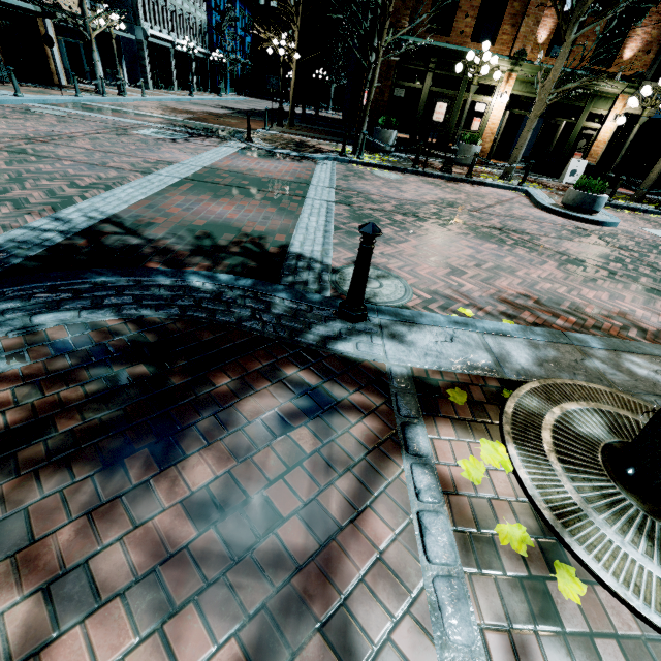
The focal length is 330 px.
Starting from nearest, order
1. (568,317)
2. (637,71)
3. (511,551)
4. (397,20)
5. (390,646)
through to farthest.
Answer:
(390,646) → (511,551) → (568,317) → (397,20) → (637,71)

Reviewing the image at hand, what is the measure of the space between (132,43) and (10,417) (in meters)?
33.9

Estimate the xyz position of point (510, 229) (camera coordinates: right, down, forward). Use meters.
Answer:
(3.98, -2.22, 7.29)

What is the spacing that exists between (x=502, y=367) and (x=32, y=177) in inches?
295

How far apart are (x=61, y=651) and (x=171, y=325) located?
2083 millimetres

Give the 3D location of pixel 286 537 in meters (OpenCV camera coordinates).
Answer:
(-0.20, 0.95, 1.52)

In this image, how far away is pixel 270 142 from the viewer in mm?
12891

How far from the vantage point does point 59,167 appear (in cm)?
612

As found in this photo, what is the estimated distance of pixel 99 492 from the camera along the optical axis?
1569 mm

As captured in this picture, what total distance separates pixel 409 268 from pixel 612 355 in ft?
8.08

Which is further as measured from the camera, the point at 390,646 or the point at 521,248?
the point at 521,248

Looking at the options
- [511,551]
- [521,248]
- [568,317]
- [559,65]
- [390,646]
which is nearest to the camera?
[390,646]

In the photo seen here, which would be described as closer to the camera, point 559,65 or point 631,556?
point 631,556

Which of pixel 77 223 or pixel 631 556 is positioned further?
pixel 77 223

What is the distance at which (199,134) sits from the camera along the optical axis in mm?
11875

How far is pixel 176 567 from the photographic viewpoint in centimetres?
136

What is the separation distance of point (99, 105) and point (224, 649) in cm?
1957

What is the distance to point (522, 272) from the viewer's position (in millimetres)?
5207

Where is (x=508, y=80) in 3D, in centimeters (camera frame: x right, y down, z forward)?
(732, -1029, 1358)

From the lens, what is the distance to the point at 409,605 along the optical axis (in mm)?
1396

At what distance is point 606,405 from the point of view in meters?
2.60

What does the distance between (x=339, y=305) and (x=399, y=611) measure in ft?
7.44

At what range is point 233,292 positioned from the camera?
3.34 meters
